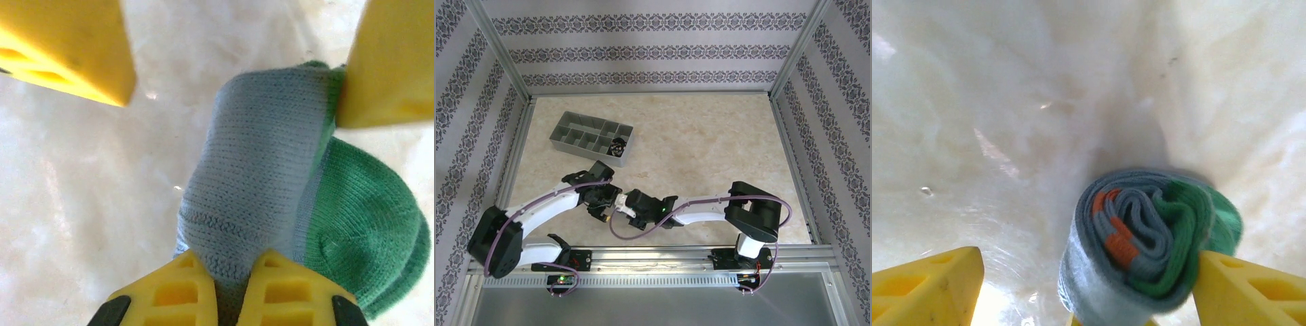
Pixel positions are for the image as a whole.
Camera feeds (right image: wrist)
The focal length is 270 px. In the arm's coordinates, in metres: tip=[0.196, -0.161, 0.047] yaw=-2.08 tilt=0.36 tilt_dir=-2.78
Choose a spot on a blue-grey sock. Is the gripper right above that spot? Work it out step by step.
Blue-grey sock: at (1136, 238)
Where the gripper would land: (1084, 254)
Error right in the picture ≈ 0.021 m
Error up in the picture ≈ 0.001 m
Picture right, in the arm's axes = (cos(yaw), sin(yaw)) = (cos(-2.08), sin(-2.08)) = (-0.487, -0.873)
Picture up, in the arm's axes = (-sin(yaw), cos(yaw)) = (0.873, -0.487)
Move = error right · picture right + error up · picture up = 0.021 · (-0.487, -0.873) + 0.001 · (0.873, -0.487) = (-0.009, -0.019) m
New position = tip + move = (0.196, -0.161) + (-0.009, -0.019) = (0.187, -0.180) m
Length of the move = √((-0.009)² + (-0.019)²) = 0.021 m
Lined up (within 0.02 m)? 0.021 ≥ 0.02, so no
